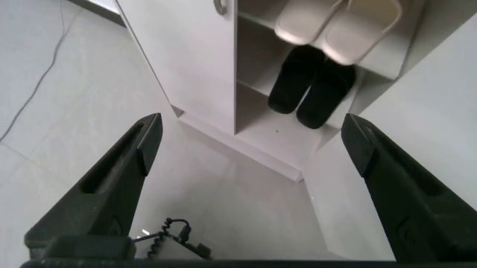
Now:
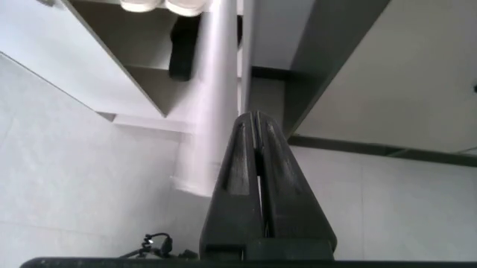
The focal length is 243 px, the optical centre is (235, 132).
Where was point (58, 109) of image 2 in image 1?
[135, 88]
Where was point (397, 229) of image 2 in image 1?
out of view
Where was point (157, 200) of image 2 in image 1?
[192, 210]
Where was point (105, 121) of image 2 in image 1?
[173, 115]
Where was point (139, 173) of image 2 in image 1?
[185, 176]
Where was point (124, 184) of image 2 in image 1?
[167, 181]
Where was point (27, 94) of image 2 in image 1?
[113, 66]
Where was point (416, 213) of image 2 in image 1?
out of view
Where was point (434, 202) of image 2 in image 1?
out of view
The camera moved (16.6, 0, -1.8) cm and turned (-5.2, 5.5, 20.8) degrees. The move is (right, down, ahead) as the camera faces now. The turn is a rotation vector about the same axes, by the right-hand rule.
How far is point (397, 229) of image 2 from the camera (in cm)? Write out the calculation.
Same point in image 1: out of view, so can't triangulate
Estimated depth ≈ 96.8 cm
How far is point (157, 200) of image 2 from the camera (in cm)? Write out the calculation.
Same point in image 1: (192, 210)
Lens distortion: small
Without the rotation = (192, 210) rotated by (5.2, -5.5, -20.8) degrees = (196, 202)
Disparity in x = 196 − 157 = 39 px
Pixels from centre = 196 − 235 = -39 px
Depth = (focal length × move right − pixels from centre × move ahead) / disparity = (243 × 16.6 − (-39) × (-1.8)) / 39 = (4033.8 − 70.2) / 39 = 3963.6 / 39 = 101.6 cm
